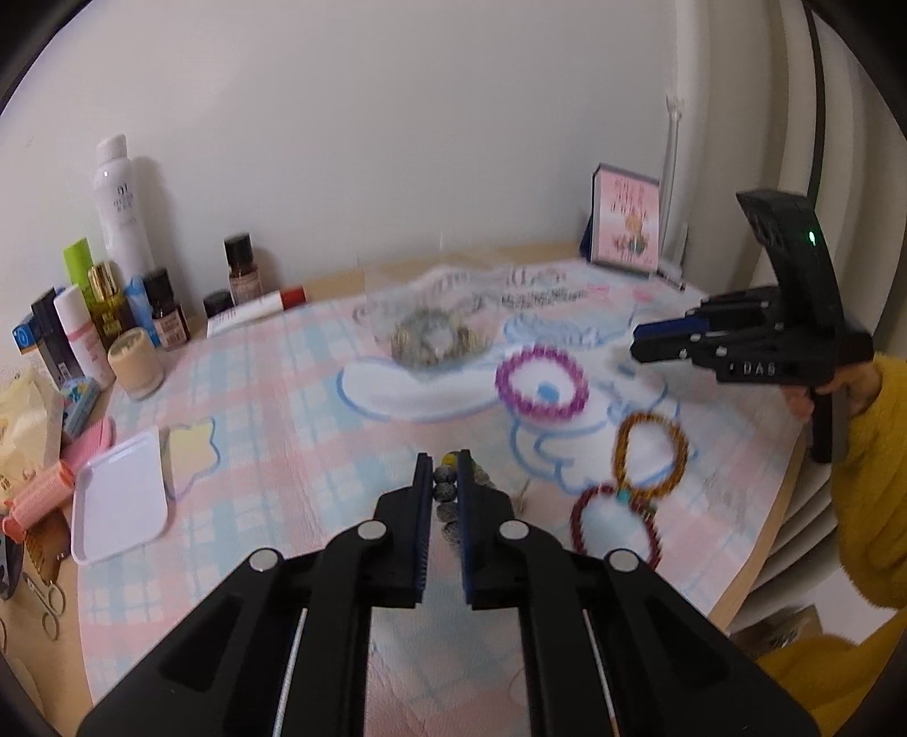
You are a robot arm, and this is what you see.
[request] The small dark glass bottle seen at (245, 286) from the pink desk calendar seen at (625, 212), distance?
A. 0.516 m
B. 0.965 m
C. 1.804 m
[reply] A
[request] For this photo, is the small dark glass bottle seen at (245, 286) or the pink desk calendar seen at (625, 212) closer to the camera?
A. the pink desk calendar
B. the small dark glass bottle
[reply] B
